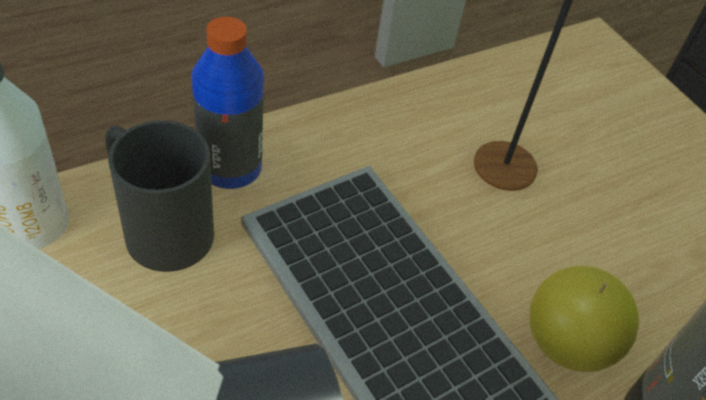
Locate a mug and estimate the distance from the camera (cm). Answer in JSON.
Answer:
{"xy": [168, 214], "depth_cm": 56.3}

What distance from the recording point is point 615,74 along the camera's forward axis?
0.840m

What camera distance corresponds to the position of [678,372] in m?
0.499

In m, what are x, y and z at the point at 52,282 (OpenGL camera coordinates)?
(-0.089, -0.024, -0.227)

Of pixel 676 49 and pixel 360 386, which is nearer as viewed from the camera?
pixel 360 386

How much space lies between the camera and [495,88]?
0.804m

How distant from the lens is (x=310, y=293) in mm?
599

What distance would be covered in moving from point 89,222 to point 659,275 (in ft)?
1.613

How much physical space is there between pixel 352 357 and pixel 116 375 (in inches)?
14.17

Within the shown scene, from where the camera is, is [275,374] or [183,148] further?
[183,148]

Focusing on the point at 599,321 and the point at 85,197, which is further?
the point at 85,197

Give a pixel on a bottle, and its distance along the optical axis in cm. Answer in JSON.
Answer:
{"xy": [230, 104], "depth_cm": 60.2}

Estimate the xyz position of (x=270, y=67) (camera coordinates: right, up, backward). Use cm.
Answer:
(-22.0, 35.0, -203.0)

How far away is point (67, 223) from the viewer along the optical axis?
637mm

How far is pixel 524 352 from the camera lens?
605 millimetres

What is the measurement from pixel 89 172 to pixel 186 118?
1229 mm

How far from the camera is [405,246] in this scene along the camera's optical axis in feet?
2.095

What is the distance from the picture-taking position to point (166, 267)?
0.614 metres

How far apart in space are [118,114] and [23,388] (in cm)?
173.9
